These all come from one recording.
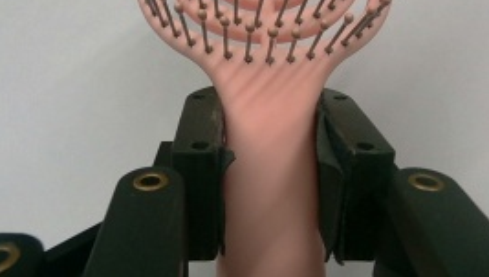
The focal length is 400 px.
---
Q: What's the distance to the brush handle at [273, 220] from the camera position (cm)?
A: 9.3 centimetres
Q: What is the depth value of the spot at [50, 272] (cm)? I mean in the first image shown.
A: 6.5 centimetres
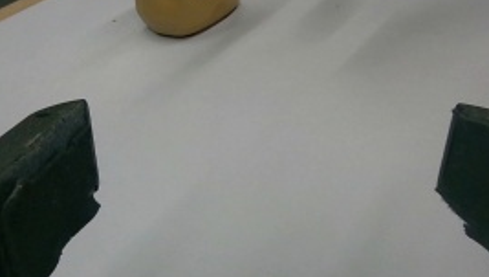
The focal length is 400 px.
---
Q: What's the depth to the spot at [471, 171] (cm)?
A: 8.7 centimetres
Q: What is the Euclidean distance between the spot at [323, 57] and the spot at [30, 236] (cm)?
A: 22.1 centimetres
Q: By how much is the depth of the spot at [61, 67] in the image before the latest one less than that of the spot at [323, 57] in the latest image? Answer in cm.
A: 4.5 centimetres
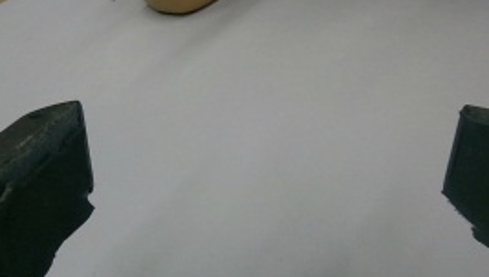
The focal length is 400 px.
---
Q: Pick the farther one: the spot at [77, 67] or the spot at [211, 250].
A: The spot at [77, 67]
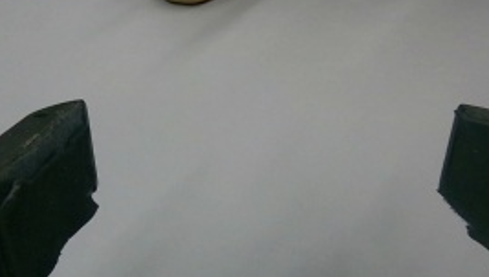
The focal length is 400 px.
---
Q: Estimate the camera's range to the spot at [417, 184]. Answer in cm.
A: 15.5 centimetres
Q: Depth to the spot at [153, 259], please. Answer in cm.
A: 15.1 centimetres
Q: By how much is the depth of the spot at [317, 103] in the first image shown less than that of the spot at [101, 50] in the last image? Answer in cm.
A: 16.5 centimetres
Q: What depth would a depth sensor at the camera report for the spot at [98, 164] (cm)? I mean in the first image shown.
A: 17.7 centimetres
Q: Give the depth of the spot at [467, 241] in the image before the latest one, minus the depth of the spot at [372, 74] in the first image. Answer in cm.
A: -4.0 centimetres
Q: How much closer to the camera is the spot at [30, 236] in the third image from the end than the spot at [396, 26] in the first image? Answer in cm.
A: 12.2 centimetres
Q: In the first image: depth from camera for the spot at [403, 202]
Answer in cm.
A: 7.1 centimetres
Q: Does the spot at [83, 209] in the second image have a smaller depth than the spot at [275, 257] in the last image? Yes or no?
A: Yes
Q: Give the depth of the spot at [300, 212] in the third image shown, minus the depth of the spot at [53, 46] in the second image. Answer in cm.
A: -17.0 centimetres
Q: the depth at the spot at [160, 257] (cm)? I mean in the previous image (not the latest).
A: 15.5 centimetres
